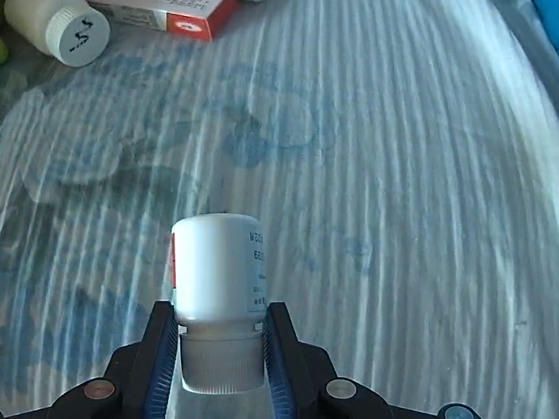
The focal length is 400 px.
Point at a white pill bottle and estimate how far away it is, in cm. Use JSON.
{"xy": [219, 270], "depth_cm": 11.0}
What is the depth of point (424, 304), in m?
0.173
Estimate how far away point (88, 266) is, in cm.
20.8
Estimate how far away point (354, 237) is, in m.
0.192
